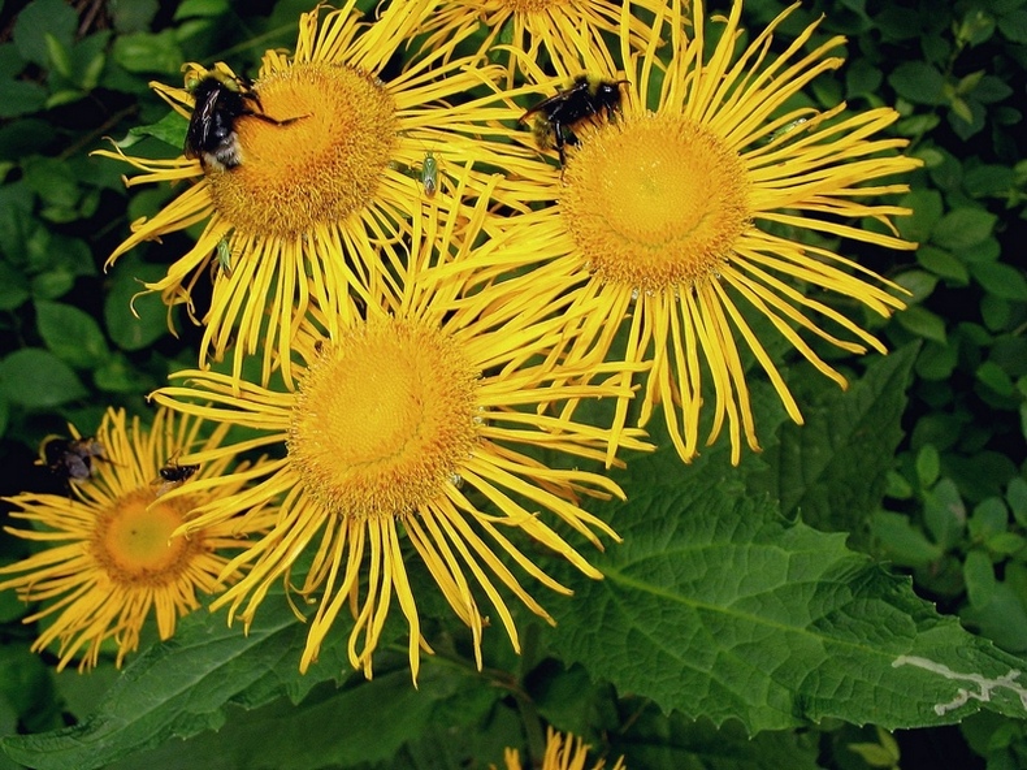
Along the camera's viewing axis, the bee on flower center @ <222, 119> is 27.9 centimetres out.
The range from the camera to the fuzzy flower disc @ <384, 420> is 26.6 centimetres.
Looking through the camera, the yellow daisy-like flower @ <411, 454> is about 26.5 centimetres away.
From where the picture was taken, the bee's wing @ <200, 122> is about 27.8 centimetres away.
The green leaf @ <840, 449> has a depth from the camera of 32.3 centimetres.
In camera coordinates, pixel <680, 217> has a depth of 27.7 centimetres.
The depth of pixel <99, 134> is 41.8 centimetres.
